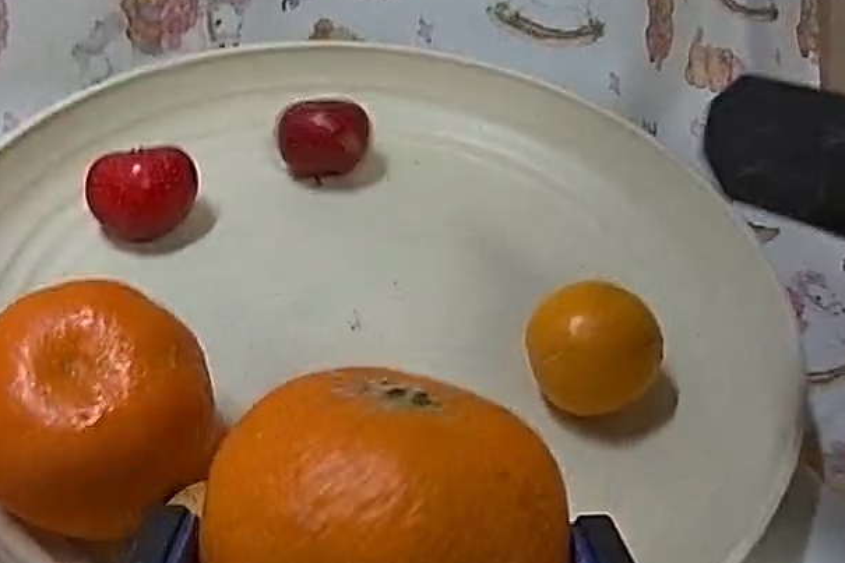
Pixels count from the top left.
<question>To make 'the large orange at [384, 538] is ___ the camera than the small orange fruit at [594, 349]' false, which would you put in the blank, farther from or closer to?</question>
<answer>farther from</answer>
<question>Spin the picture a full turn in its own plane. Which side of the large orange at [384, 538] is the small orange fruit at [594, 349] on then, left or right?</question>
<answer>right</answer>
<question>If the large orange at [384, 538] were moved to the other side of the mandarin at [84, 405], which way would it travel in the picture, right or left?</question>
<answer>left</answer>
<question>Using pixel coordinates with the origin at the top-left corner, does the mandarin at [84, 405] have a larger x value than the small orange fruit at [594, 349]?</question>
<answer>no</answer>
